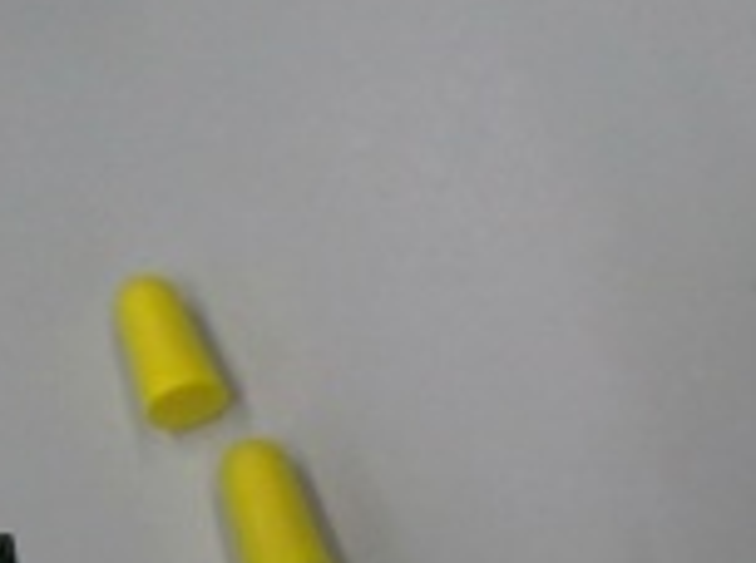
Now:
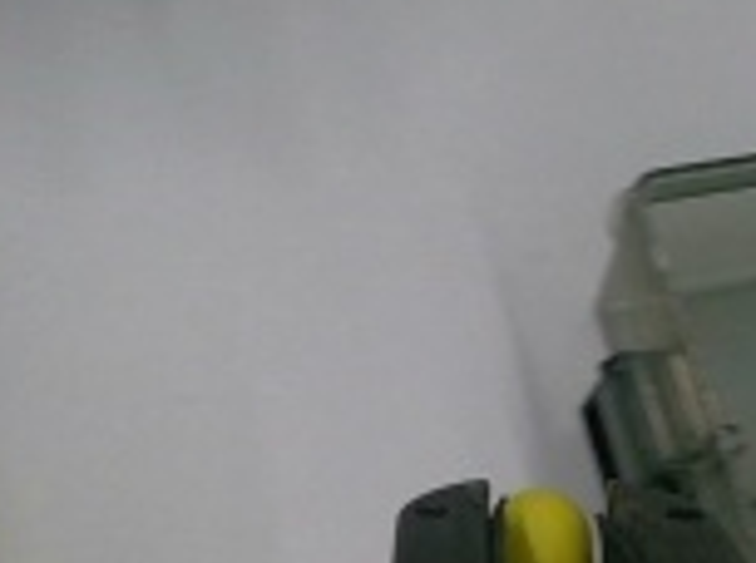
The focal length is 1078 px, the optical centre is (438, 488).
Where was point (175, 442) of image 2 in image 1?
[432, 230]
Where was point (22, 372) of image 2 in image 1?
[252, 167]
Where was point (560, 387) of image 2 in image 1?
out of view
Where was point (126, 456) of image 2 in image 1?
[377, 248]
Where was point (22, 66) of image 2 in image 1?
out of view
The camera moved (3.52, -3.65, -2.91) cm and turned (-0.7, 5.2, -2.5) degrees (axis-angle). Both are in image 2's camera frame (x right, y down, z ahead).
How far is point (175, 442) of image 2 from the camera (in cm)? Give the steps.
Match in image 1: (432, 230)
Lens distortion: small
With the camera's turn undone = (432, 230) rotated by (0.7, -5.2, 2.5) degrees = (345, 213)
Disparity in y = 213 - 442 = -229 px
Pixels from centre = 213 - 488 = -275 px
Depth = (focal length * move down - pixels from centre * move ahead) / disparity = (1078 * (-3.65) - (-275) * (-2.91)) / (-229) = (-3934.7 - 800.25) / (-229) = -4734.95 / (-229) = 20.7 cm
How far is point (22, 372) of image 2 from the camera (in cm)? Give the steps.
Match in image 1: (252, 167)
Lens distortion: small
With the camera's turn undone = (252, 167) rotated by (0.7, -5.2, 2.5) degrees = (163, 136)
Disparity in y = 136 - 372 = -236 px
Pixels from centre = 136 - 488 = -352 px
Depth = (focal length * move down - pixels from centre * move ahead) / disparity = (1078 * (-3.65) - (-352) * (-2.91)) / (-236) = (-3934.7 - 1024.32) / (-236) = -4959.02 / (-236) = 21.0 cm
